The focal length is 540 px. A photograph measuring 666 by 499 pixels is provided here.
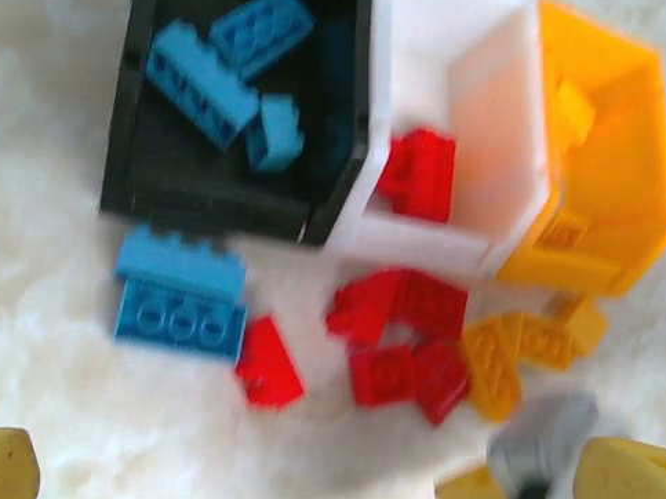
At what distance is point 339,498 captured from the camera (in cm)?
31.0

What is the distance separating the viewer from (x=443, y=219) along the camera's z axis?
360 millimetres

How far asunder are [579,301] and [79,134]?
14.15 inches

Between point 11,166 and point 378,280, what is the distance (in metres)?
0.206

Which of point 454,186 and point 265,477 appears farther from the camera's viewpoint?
point 454,186

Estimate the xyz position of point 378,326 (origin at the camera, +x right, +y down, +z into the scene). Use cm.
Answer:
(2.6, 4.3, 30.9)

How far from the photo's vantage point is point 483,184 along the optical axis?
0.363 metres

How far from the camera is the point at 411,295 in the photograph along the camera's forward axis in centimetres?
33.6

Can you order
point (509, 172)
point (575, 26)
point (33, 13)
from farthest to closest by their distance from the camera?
point (575, 26) → point (509, 172) → point (33, 13)

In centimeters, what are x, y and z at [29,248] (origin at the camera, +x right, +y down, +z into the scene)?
(-15.3, 0.0, 26.5)

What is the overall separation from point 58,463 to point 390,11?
29.0 cm

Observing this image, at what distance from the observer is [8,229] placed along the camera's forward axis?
262mm

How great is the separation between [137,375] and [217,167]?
0.414 ft

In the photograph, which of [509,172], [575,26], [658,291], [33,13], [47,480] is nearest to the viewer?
[47,480]

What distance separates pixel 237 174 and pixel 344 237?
0.076 m

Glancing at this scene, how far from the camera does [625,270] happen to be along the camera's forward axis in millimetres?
394

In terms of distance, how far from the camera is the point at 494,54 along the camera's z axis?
1.231ft

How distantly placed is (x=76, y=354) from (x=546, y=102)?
30.7cm

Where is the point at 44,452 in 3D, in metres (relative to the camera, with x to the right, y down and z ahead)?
(-0.138, 0.097, 0.248)

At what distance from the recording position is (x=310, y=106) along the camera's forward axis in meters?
0.329

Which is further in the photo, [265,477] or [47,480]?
[265,477]

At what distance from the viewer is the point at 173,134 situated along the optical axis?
311 millimetres

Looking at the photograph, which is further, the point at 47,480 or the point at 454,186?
the point at 454,186
